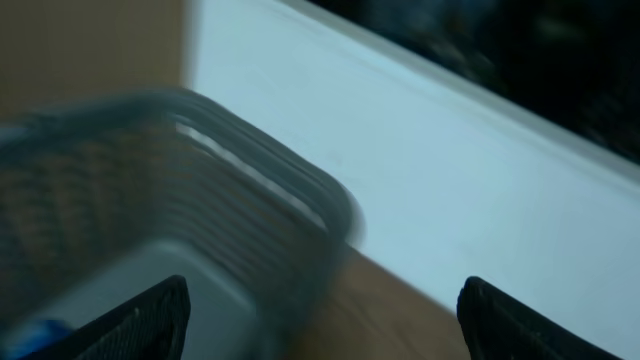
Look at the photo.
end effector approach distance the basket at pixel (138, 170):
30.8 cm
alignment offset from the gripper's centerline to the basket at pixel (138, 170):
left by 23.7 cm; down by 9.9 cm
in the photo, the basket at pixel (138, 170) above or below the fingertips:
above
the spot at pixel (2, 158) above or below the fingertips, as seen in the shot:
above
